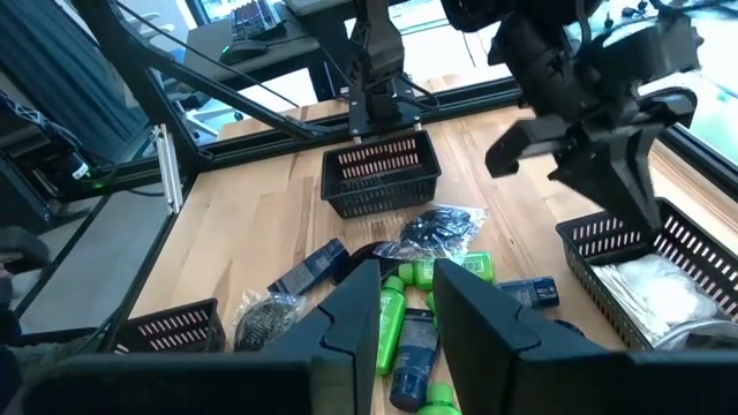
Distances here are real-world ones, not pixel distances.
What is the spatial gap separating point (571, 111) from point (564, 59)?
0.132 feet

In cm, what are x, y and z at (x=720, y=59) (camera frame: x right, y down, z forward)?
(193.8, -83.4, 208.9)

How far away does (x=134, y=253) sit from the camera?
6.398ft

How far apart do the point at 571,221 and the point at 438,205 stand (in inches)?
6.84

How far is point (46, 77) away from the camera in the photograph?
2266 mm

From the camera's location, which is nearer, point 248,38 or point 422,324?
point 422,324

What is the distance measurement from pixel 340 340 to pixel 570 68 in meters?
0.295

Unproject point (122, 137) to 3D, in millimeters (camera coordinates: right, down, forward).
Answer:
(-1902, -521, 2775)

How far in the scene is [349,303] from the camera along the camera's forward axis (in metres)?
0.075

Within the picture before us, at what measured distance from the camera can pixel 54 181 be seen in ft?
2.267

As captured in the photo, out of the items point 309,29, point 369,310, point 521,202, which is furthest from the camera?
point 309,29

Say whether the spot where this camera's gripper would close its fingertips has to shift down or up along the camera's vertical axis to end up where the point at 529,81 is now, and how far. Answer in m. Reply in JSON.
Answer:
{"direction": "up", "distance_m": 0.121}

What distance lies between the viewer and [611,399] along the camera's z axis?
1.51 inches

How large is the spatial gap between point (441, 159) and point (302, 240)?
0.788 feet

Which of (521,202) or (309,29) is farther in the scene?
(309,29)

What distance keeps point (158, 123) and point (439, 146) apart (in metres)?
0.470

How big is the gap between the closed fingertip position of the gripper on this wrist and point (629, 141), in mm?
257

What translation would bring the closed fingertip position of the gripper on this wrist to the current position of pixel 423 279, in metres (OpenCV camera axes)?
(0.039, 0.057, 0.282)

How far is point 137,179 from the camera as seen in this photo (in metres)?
0.703

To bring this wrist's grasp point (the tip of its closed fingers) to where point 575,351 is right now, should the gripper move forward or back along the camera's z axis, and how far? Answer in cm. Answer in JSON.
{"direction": "back", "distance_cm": 5.3}

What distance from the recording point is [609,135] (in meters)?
0.264

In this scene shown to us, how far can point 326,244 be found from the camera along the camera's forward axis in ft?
1.477

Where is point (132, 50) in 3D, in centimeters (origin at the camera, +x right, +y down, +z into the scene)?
(-35.9, -23.1, 54.3)

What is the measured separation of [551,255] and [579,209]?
0.270ft

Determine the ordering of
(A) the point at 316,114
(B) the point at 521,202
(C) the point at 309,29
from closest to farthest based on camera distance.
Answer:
1. (B) the point at 521,202
2. (A) the point at 316,114
3. (C) the point at 309,29

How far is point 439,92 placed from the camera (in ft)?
2.272

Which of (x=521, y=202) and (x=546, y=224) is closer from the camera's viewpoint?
(x=546, y=224)
